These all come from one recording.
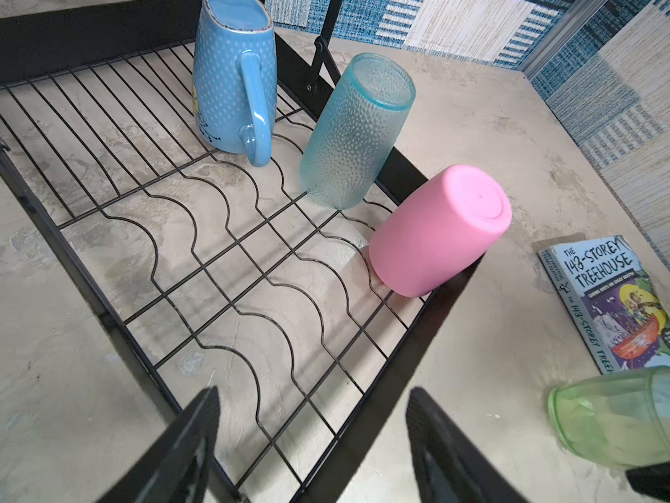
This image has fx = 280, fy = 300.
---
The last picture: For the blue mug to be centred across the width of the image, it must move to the right.
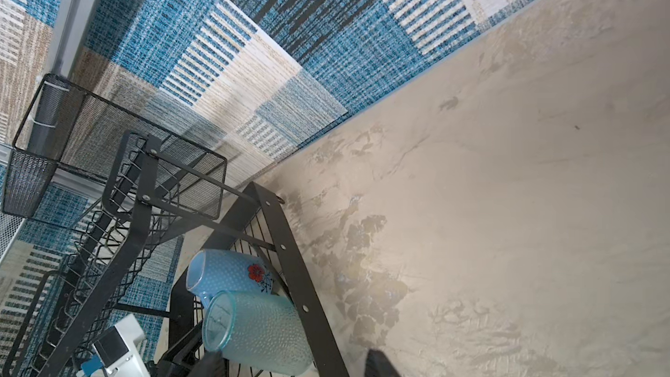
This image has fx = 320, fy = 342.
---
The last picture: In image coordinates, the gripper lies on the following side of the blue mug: right.
